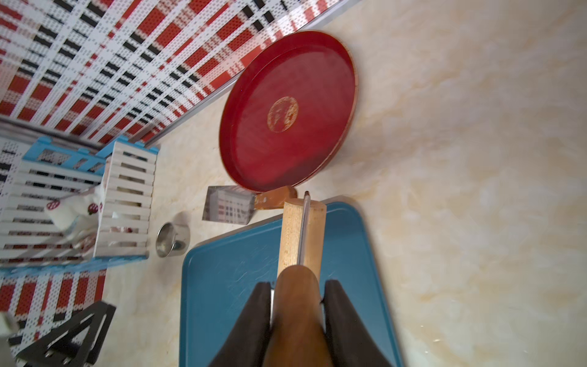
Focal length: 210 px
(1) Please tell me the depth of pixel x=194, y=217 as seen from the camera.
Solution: Around 0.467 m
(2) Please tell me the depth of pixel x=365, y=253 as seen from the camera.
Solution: Around 0.267 m
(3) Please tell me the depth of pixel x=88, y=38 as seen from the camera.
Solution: Around 0.429 m
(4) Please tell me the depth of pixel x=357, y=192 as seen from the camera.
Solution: Around 0.295 m
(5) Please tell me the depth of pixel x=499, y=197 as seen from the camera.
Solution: Around 0.218 m
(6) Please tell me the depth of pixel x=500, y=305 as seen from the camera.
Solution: Around 0.199 m
